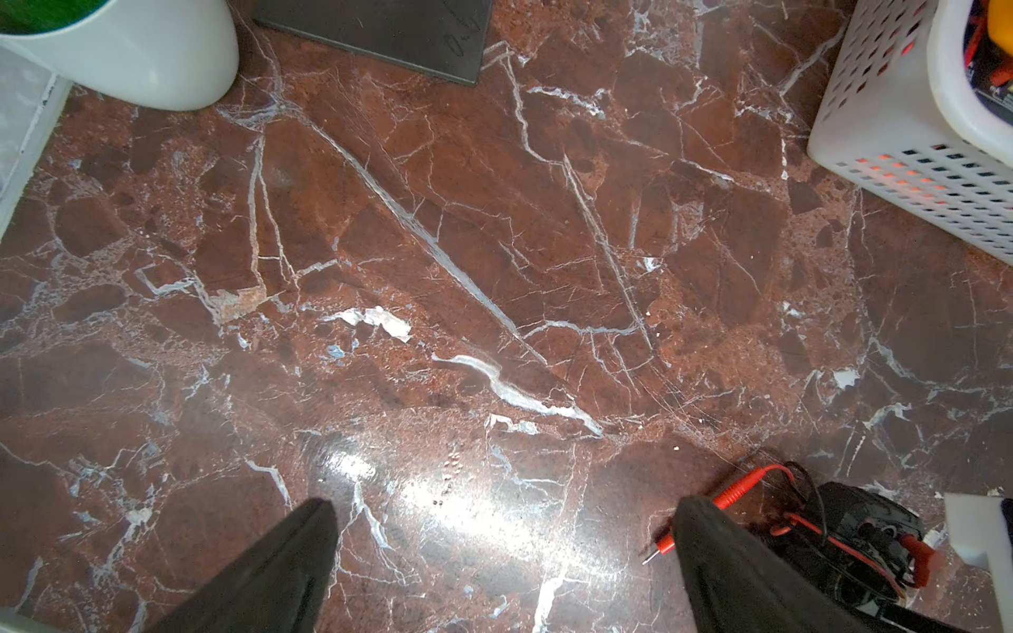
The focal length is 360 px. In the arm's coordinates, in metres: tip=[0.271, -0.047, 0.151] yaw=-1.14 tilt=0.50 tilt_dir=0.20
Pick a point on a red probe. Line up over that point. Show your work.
Red probe: pixel (733, 493)
Going straight down, the gripper lands at: (478, 399)
Offset right in the image ~ 0.177 m
Offset up in the image ~ -0.065 m
Image right, in the arm's axes = (cos(yaw), sin(yaw)) = (cos(-1.14), sin(-1.14)) = (0.418, -0.909)
Image up, in the arm's axes = (-sin(yaw), cos(yaw)) = (0.909, 0.418)
Move = offset right * image right + offset up * image up = 0.177 * (0.418, -0.909) + (-0.065) * (0.909, 0.418) = (0.015, -0.188) m
Target = tip + move = (0.271, -0.047) + (0.015, -0.188) = (0.286, -0.235) m
Length of the move = sqrt(0.015**2 + (-0.188)**2) = 0.189 m
Lined up to begin with (within 0.02 m)? 0.189 >= 0.02, so no
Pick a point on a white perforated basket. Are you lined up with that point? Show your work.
White perforated basket: pixel (905, 133)
Going straight down, the gripper lands at: (478, 399)
Offset right in the image ~ 0.227 m
Offset up in the image ~ 0.141 m
Image right, in the arm's axes = (cos(yaw), sin(yaw)) = (cos(-1.14), sin(-1.14)) = (0.418, -0.909)
Image up, in the arm's axes = (-sin(yaw), cos(yaw)) = (0.909, 0.418)
Move = offset right * image right + offset up * image up = 0.227 * (0.418, -0.909) + 0.141 * (0.909, 0.418) = (0.223, -0.147) m
Target = tip + move = (0.271, -0.047) + (0.223, -0.147) = (0.494, -0.194) m
Length of the move = sqrt(0.223**2 + (-0.147)**2) = 0.267 m
Lined up (within 0.02 m)? 0.267 >= 0.02, so no
